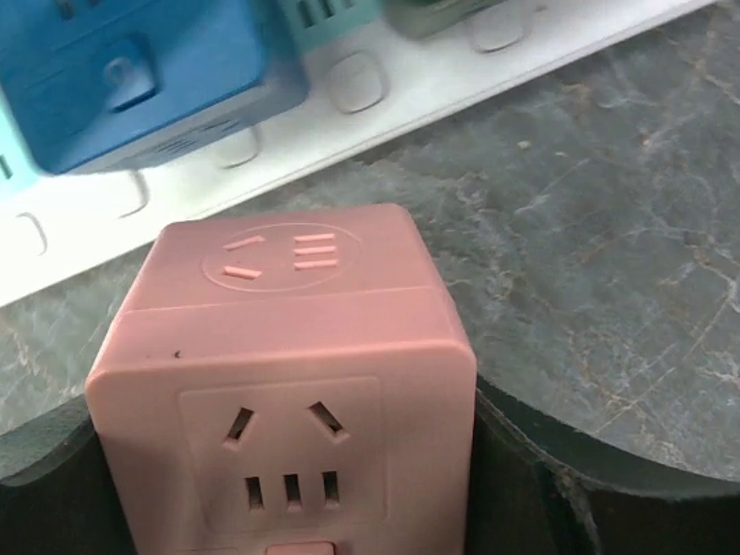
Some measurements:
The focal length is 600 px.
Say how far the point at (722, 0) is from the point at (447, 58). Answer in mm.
89 mm
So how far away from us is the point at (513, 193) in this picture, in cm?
21.2 cm
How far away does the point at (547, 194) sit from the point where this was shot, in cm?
21.1 cm
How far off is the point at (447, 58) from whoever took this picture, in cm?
17.3 cm
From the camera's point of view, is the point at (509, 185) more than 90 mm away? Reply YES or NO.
YES
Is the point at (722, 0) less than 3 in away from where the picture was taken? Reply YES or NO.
NO
